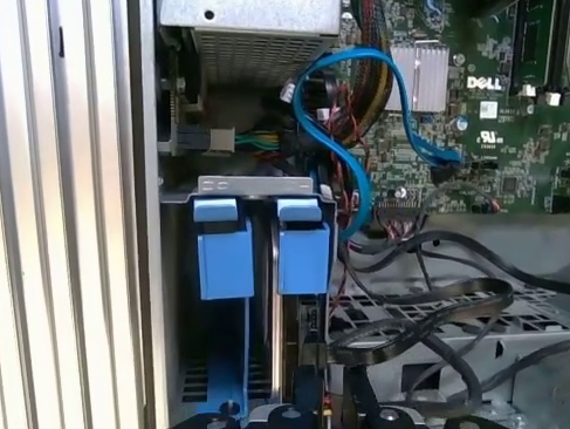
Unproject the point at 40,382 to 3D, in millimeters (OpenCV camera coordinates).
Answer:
(-172, 118, 319)

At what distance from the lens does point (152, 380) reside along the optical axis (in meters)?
0.17

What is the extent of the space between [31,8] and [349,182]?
0.22 m

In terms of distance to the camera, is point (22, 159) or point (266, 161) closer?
point (266, 161)

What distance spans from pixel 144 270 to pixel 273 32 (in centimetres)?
9.4

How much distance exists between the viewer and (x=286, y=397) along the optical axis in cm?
19.6

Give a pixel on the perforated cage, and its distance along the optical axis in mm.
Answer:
(533,322), 286 mm

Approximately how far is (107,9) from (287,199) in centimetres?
20.7

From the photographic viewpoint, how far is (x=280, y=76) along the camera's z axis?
0.829 feet

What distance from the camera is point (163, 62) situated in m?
0.17

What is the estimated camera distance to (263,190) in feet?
0.58

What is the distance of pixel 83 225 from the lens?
12.34 inches

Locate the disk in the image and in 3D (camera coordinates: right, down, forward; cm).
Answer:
[294,294], at (0.4, 3.3, 18.9)

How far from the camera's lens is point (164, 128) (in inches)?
7.11

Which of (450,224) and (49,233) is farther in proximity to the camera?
(450,224)

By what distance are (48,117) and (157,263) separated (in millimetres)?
193

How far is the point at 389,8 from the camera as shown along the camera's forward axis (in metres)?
0.31

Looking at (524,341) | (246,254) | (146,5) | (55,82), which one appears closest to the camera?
(146,5)

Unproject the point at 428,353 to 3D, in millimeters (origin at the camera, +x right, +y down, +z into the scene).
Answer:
(83, 80, 262)
